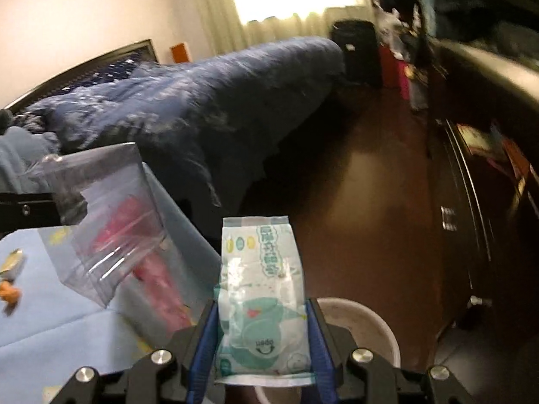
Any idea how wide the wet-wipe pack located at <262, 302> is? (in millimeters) Approximately 40 millimeters.
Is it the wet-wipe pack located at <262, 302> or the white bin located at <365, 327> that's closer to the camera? The wet-wipe pack.
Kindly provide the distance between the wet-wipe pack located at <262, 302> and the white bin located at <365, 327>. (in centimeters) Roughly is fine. Approximately 36 centimeters.
